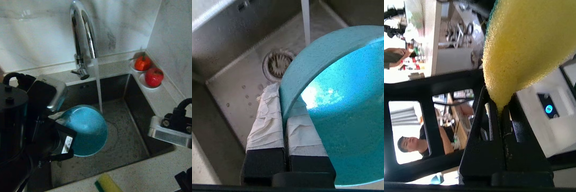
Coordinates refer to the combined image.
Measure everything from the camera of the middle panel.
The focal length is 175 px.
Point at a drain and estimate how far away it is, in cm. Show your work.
Pixel: (277, 64)
Endpoints: (266, 78), (284, 50)
Size in pixels = √((284 − 266)² + (78 − 50)²) = 33 px
Real size ≈ 10.4 cm
Depth = focal length × real size ÷ size in pixels = 175 × 10.4 ÷ 33 = 55.2 cm
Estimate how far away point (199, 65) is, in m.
0.494
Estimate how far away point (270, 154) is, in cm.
7.6
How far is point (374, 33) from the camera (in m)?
0.086
